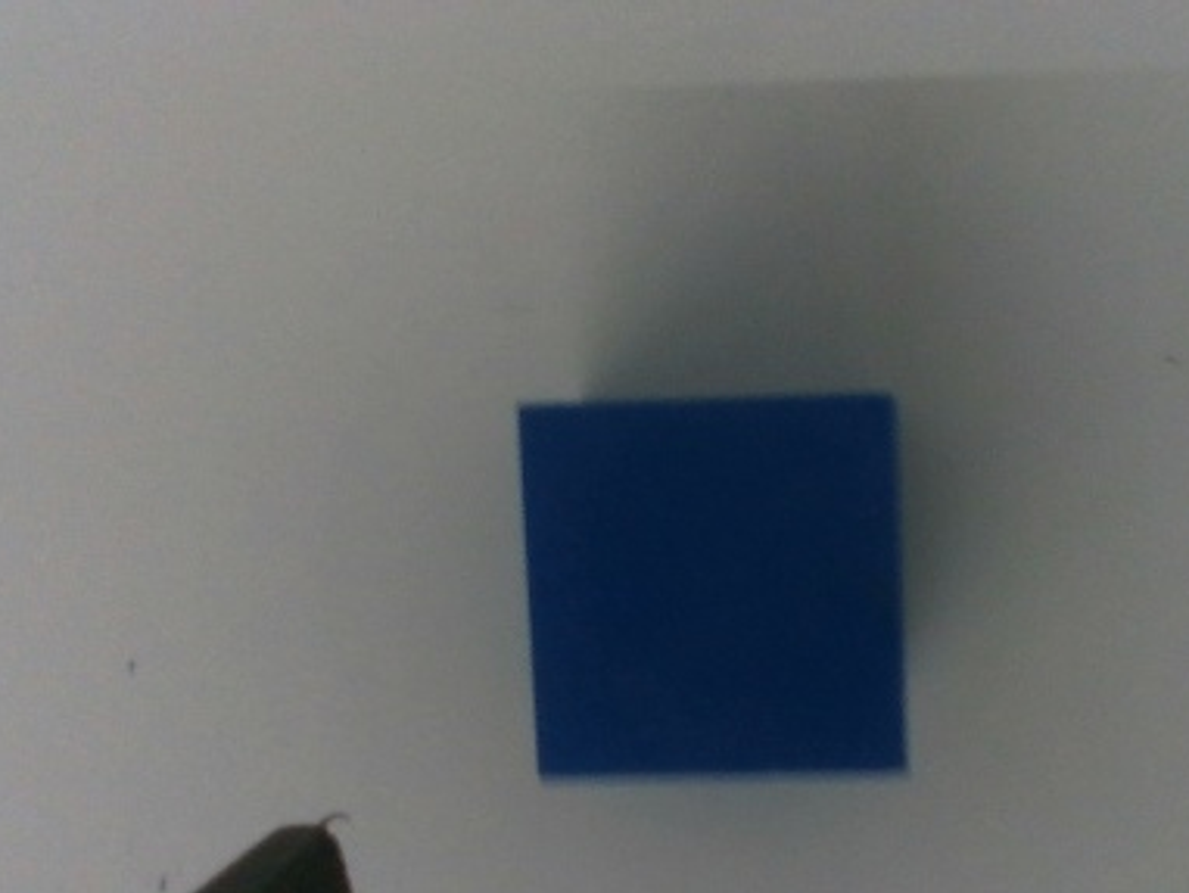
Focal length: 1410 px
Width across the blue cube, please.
approx. 51mm
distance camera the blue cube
approx. 187mm
